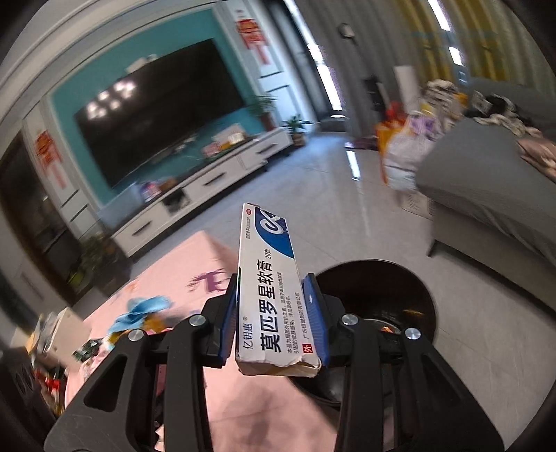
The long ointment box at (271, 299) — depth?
10.5 centimetres.
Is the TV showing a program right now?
no, screen is dark
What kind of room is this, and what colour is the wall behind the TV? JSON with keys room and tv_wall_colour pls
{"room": "living room", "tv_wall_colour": "teal"}
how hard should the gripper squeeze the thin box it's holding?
lightly, so the cardboard doesn't crush
